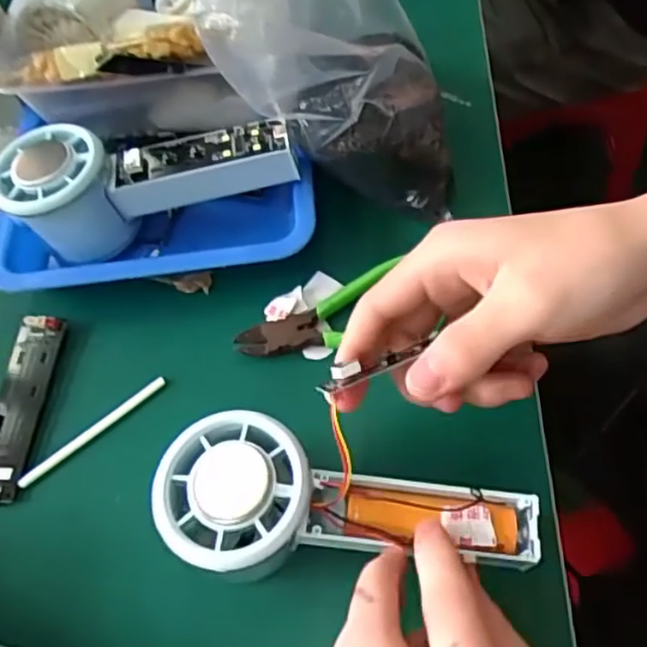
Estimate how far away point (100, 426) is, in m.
0.315
